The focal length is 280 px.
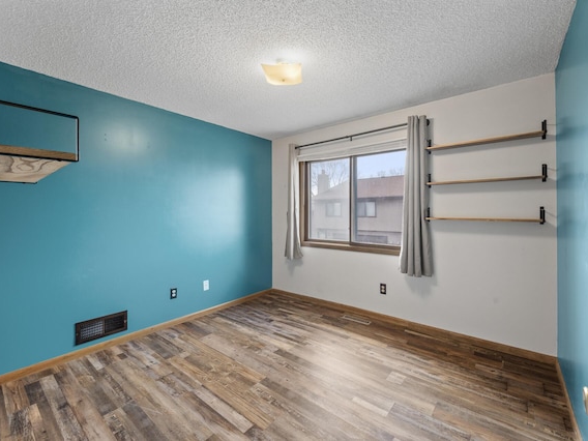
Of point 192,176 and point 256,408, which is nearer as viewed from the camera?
point 256,408

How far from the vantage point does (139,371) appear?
2.27m

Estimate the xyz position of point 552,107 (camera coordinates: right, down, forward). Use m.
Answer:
(2.07, -0.91, 2.18)

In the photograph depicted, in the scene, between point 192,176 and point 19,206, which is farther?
point 192,176

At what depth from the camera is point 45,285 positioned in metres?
2.35

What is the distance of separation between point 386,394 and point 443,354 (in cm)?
84

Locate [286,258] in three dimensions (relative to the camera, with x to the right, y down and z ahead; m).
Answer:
(-0.11, 0.56, 4.20)

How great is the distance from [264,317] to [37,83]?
2990 mm

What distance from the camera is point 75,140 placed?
2.52 metres

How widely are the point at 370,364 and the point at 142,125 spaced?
3.11 meters

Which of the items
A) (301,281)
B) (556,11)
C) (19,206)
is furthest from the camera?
(301,281)

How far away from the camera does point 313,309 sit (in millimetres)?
3622

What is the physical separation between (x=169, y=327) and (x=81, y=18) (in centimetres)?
274

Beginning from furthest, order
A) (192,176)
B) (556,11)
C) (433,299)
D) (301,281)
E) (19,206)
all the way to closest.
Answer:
(301,281) > (192,176) > (433,299) > (19,206) > (556,11)

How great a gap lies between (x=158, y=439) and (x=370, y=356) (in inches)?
64.3

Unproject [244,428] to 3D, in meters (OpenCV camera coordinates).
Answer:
(-0.28, 1.22, 1.66)

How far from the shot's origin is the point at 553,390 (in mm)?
1891

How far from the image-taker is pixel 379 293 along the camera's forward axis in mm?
3242

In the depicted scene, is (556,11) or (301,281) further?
(301,281)

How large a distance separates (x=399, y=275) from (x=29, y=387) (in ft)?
10.8

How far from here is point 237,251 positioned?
3.87 m

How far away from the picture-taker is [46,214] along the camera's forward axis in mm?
2357

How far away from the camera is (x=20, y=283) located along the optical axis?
7.36 ft
